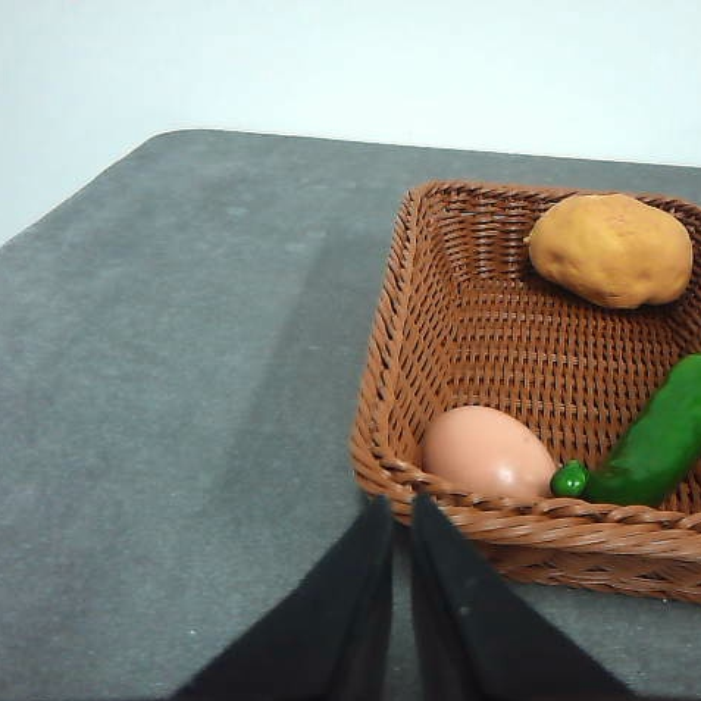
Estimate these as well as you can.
Operator: To put the green pepper at (660,434) at the lumpy orange-yellow fruit at (610,250), which way in the frame must it move? Answer with up or down.
Robot: up
Operator: Pick the lumpy orange-yellow fruit at (610,250) as your reference: is the brown wicker basket at (428,318) to the left or to the right in the frame?
Robot: left
Operator: Going from the green pepper at (660,434) to the brown wicker basket at (428,318), what are the camera-frame left/right, up/down and forward/back distances?
Robot: left 3.6 in / up 2.0 in / forward 2.6 in
Operator: Given a maximum jaw aperture of 2 in, is the lumpy orange-yellow fruit at (610,250) narrow enough to be grasped between the jaws? (Y/N)
Robot: N
